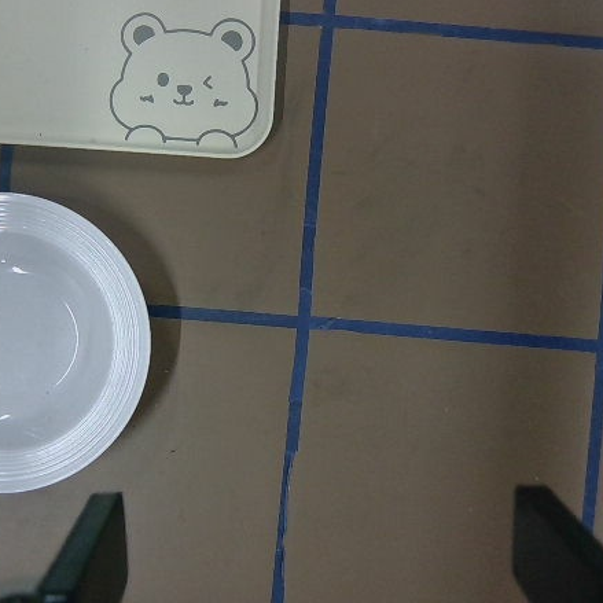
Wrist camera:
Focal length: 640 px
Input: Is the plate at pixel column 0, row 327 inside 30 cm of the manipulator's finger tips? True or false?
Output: false
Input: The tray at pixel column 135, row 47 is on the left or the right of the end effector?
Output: left
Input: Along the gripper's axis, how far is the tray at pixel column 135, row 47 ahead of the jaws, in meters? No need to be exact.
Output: approx. 0.37 m
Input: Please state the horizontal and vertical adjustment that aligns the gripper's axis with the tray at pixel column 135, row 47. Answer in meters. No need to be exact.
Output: 0.12 m to the left / 0.20 m up
